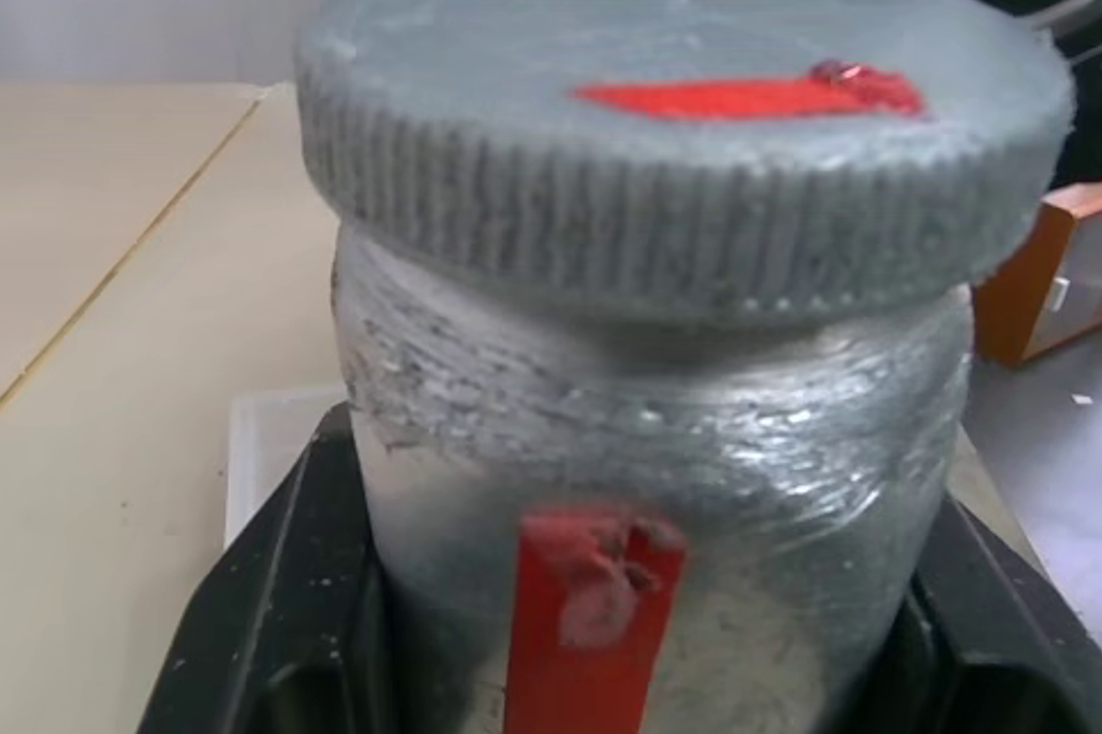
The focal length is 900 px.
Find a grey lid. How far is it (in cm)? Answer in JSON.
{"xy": [676, 199], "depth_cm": 4.8}
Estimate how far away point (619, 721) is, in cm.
6.2
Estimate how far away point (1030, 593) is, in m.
0.066
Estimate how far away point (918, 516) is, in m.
0.061
